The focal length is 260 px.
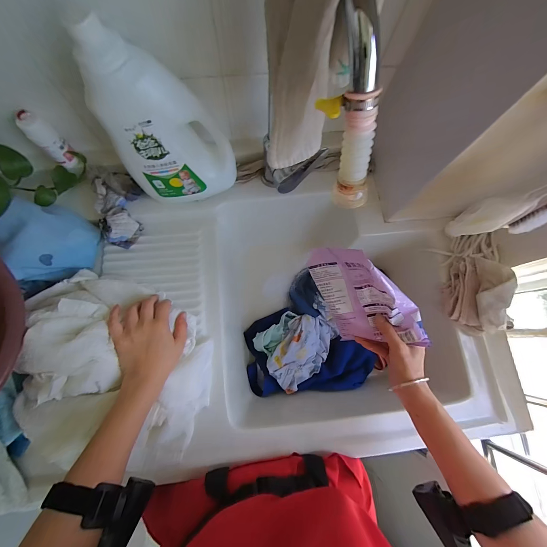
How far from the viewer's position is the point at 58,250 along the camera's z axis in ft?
1.465

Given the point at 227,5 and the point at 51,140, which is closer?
the point at 227,5

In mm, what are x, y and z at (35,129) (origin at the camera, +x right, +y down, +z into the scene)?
(-405, -243, 443)

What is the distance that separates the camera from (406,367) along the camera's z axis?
35.6cm

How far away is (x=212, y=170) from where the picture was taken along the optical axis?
45.2cm

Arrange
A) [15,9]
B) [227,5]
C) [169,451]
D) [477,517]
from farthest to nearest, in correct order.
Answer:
[15,9] → [169,451] → [227,5] → [477,517]

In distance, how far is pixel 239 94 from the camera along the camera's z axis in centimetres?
44.3

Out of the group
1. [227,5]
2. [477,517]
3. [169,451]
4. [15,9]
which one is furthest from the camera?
[15,9]

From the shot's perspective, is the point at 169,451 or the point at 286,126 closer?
the point at 286,126

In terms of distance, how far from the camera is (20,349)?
32.7 cm

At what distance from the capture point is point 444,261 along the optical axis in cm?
51.4

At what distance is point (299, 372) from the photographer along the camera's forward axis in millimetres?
558

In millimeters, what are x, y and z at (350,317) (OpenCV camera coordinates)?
(127, 75, 420)

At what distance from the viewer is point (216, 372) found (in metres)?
0.440

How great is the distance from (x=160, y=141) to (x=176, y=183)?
0.281 ft

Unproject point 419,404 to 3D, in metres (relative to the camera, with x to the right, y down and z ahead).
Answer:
(0.199, 0.180, 0.342)

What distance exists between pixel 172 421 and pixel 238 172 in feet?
1.513

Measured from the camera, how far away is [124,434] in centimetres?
30.6

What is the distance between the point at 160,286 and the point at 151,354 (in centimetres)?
15.6

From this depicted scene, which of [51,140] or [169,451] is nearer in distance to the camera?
[169,451]

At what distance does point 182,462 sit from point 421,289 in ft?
1.792

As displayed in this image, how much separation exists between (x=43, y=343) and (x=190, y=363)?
190mm

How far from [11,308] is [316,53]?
1.498 feet
